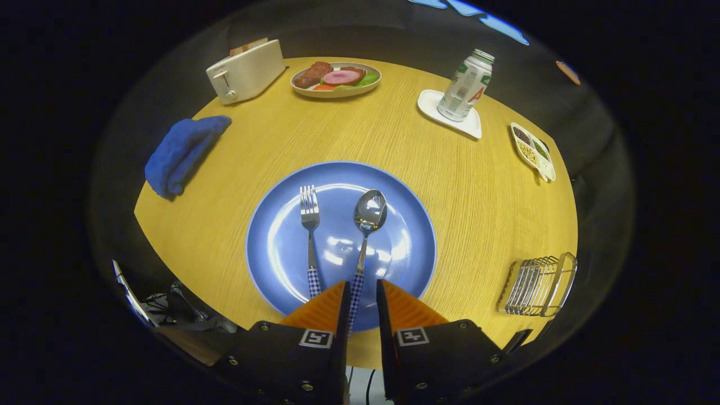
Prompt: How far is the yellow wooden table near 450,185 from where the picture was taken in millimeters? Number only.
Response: 241

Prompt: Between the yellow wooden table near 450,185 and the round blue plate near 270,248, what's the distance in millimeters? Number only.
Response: 249

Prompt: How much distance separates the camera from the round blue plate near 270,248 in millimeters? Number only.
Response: 177

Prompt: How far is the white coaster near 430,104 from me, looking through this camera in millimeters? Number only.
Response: 303

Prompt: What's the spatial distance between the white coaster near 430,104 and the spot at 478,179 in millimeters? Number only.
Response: 205

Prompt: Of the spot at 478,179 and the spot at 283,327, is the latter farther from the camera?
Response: No

